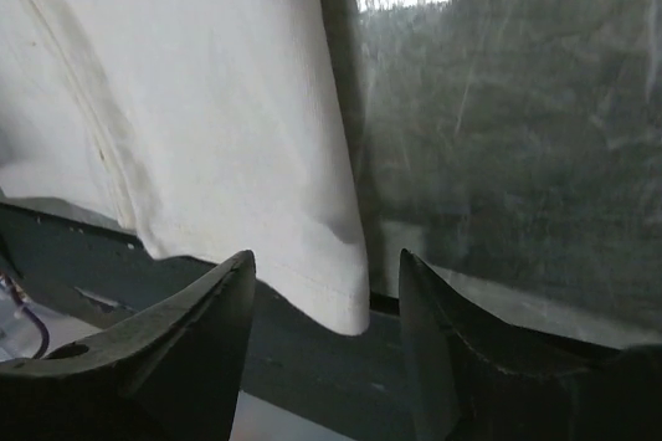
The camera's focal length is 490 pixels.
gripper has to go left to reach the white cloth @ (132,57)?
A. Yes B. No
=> A
